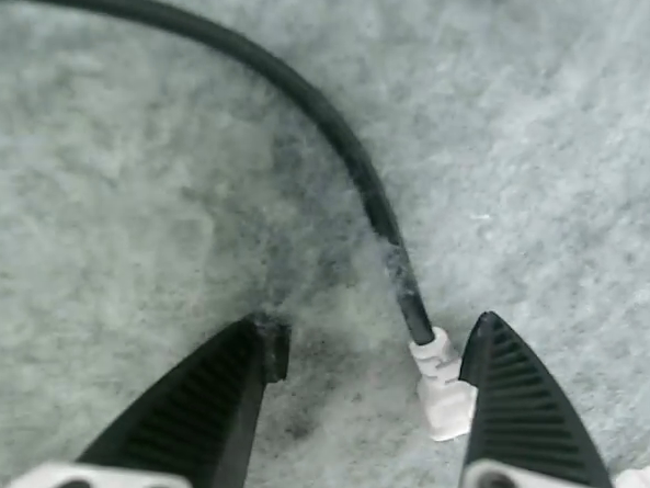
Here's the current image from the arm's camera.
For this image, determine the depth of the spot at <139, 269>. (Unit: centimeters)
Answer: 9.5
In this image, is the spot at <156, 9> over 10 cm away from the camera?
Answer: no
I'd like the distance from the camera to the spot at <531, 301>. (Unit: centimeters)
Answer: 13.3
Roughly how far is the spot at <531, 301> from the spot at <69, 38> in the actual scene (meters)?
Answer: 0.120
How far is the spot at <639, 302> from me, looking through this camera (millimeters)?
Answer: 148
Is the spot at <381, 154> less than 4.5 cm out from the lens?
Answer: no
